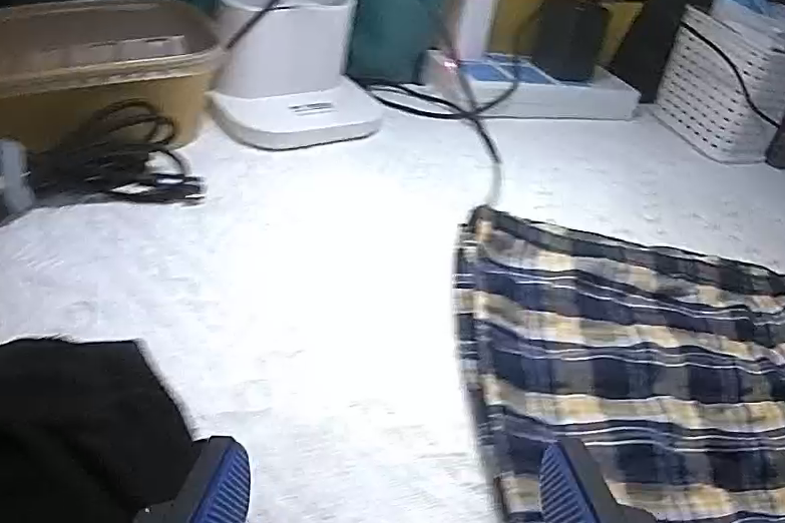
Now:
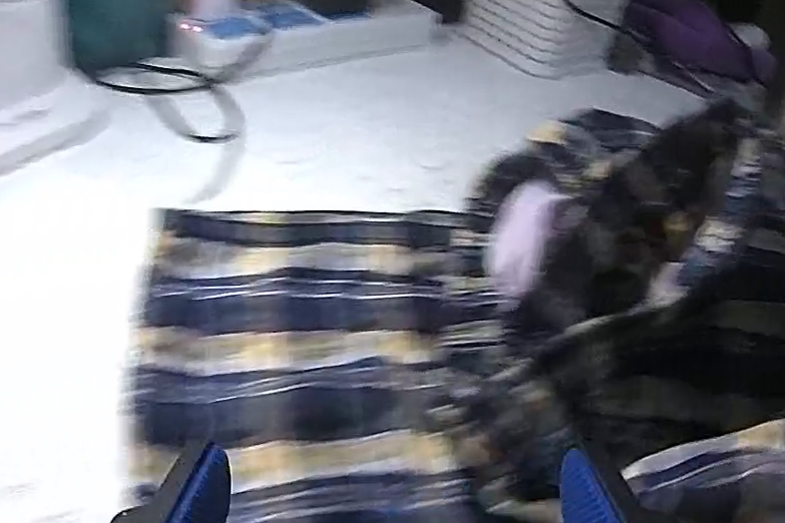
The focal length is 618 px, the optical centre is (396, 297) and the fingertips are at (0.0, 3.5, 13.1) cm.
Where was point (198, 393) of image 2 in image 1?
[525, 349]
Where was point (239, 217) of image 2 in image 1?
[534, 225]
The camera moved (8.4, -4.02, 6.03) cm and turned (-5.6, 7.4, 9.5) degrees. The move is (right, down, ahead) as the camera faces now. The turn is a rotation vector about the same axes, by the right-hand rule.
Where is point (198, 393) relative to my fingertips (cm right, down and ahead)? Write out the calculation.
Match in image 1: (525, 349)
Lens distortion: small
With the camera's turn undone = (525, 349) rotated by (5.6, -7.4, -9.5) degrees = (445, 273)
Disparity in x = 445 - 198 = 247 px
Pixels from centre = 445 - 396 = 49 px
Depth = (focal length · move right - pixels from centre · move ahead) / disparity = (618 · 8.4 - 49 · 6.03) / 247 = (5191.2 - 295.47) / 247 = 4895.73 / 247 = 19.8 cm
Right of the camera ≈ -6.7 cm
Down from the camera ≈ 3.2 cm
Offset = (right, down, depth) - fingertips = (-6.7, 3.2, 19.8) - (0.0, 3.5, 13.1) = (-6.7, -0.3, 6.7) cm
Is that point where the fingertips would close? no
